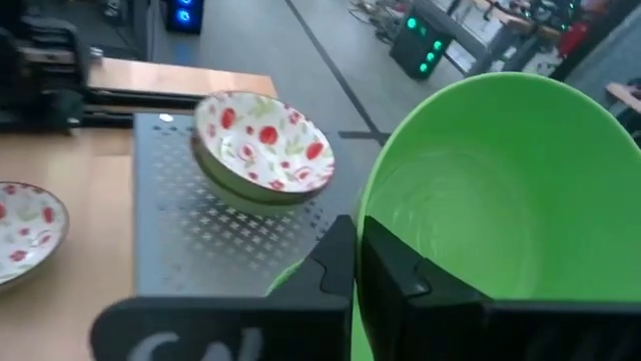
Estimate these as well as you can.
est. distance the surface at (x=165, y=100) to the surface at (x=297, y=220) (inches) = 15.3
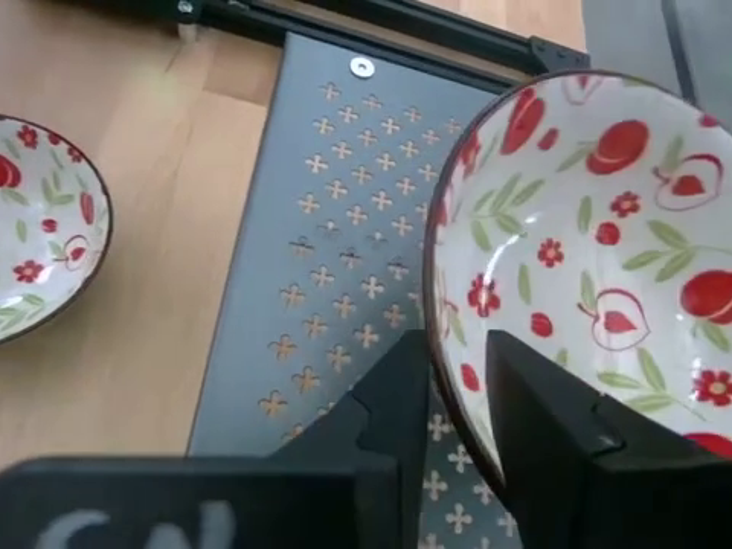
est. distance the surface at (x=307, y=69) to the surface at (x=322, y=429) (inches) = 6.1
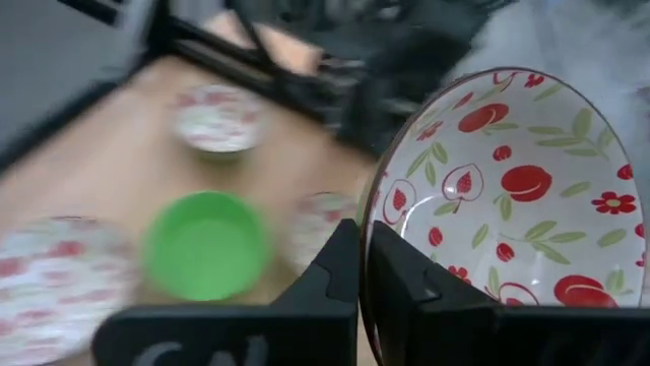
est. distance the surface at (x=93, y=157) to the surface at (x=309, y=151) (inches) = 11.1
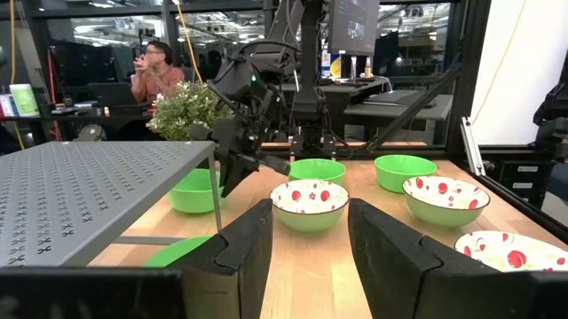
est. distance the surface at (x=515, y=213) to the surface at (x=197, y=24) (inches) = 126.7
